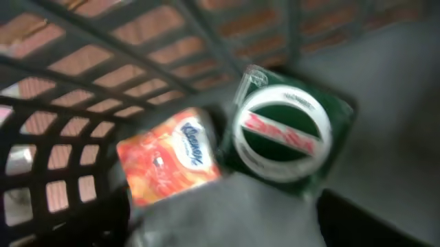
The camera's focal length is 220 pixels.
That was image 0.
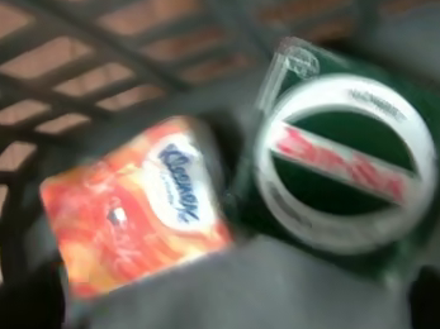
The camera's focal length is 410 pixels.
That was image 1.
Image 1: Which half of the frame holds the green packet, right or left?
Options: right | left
right
